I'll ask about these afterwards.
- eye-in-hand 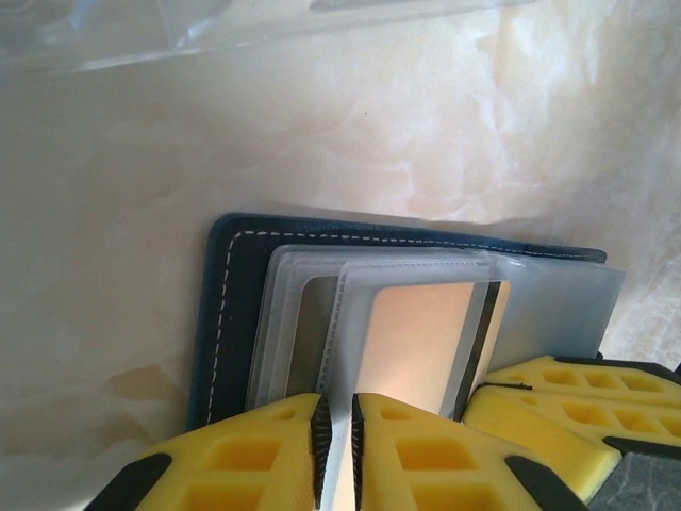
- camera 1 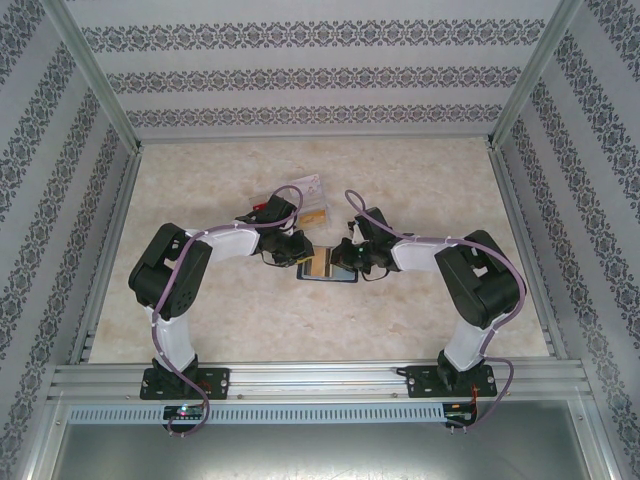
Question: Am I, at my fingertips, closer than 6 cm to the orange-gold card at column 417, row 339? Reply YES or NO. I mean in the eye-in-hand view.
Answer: YES.

